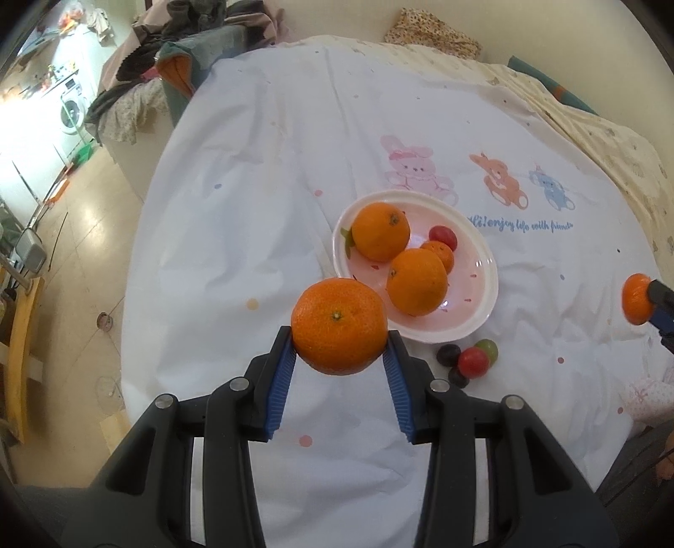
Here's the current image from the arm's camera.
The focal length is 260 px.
Q: Please verify whether the lens is less than 40 centimetres from pixel (407,238). Format: JSON
A: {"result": true}
Q: Please verify whether the lens is less than 51 centimetres from pixel (341,142). Format: JSON
A: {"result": true}
Q: Please verify whether the lens is less than 76 centimetres from pixel (357,121). Format: JSON
A: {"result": true}
